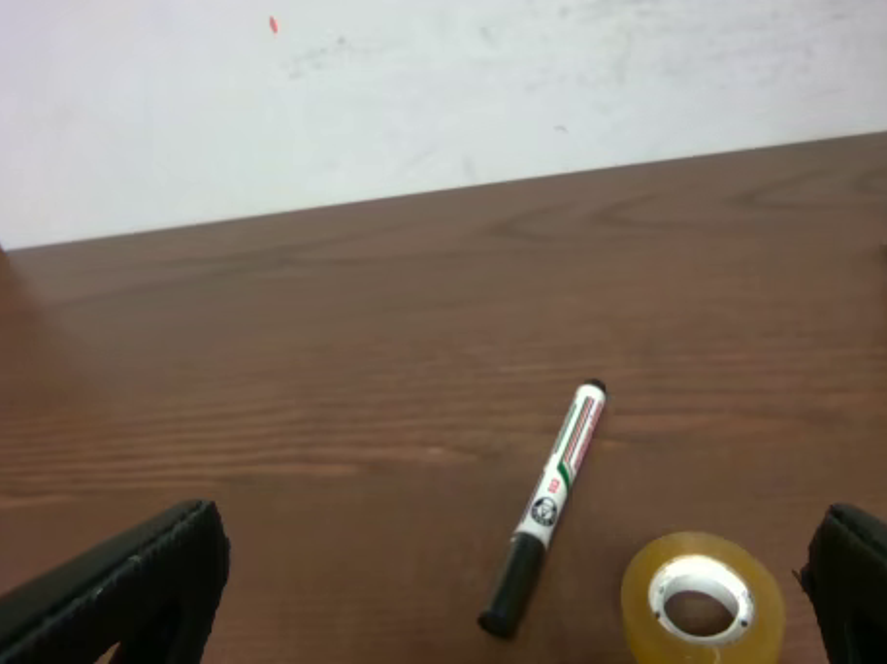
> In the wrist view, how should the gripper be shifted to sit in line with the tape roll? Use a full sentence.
Aiming the tool tip at the tape roll without moving forward requires 2.6 in right and 4.4 in down.
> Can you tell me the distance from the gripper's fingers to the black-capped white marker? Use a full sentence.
The black-capped white marker is located 6.8 in from the end effector's fingertips.
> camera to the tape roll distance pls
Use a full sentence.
The tape roll is at a depth of 9.1 in.
